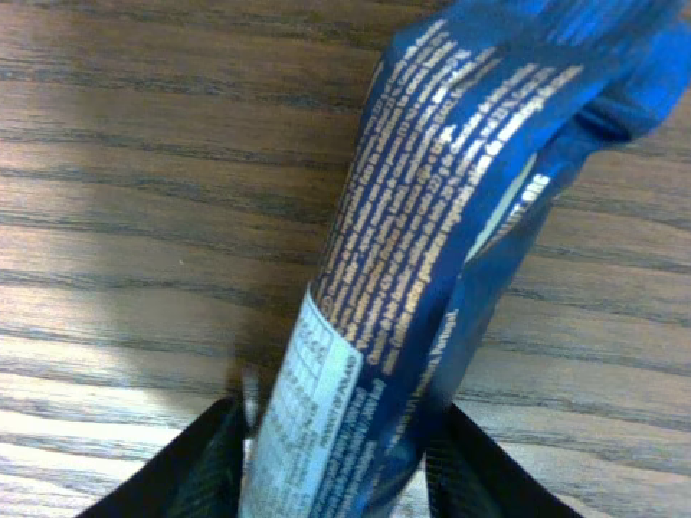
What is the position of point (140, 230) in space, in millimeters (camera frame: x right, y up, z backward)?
(-37, 5, -82)

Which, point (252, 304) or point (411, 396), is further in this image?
point (252, 304)

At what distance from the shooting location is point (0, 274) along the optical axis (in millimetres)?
85

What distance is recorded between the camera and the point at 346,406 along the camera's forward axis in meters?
0.062

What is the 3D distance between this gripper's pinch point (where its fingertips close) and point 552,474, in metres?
0.052

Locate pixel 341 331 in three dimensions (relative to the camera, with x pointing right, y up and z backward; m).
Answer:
(-0.001, -0.009, -0.060)

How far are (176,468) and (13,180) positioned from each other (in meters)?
0.057

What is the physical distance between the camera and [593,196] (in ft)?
0.263

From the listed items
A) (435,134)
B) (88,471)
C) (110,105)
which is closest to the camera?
(435,134)

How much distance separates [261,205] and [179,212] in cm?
1.5

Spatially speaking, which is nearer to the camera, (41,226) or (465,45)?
(465,45)

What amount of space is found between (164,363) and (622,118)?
0.087 m

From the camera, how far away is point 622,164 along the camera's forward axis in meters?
0.078

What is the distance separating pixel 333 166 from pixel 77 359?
0.213 feet

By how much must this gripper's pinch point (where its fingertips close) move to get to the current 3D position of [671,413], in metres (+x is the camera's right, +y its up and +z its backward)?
(0.071, 0.002, -0.002)

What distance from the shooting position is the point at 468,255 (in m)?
0.054

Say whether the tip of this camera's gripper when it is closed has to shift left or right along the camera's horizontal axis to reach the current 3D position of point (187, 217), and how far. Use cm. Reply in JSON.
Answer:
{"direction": "left", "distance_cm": 2.4}

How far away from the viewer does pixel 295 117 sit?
0.075 meters

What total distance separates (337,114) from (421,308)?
0.118 ft

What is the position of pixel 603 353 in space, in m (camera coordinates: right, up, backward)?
(0.050, -0.018, -0.092)

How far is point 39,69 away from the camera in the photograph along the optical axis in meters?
0.072

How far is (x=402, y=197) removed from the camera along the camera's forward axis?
0.181 feet

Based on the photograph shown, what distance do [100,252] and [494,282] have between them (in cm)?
6.8

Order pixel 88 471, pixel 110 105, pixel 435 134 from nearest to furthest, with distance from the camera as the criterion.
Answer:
1. pixel 435 134
2. pixel 110 105
3. pixel 88 471

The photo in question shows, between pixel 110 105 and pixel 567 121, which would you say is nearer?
pixel 567 121

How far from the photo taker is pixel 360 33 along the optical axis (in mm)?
70
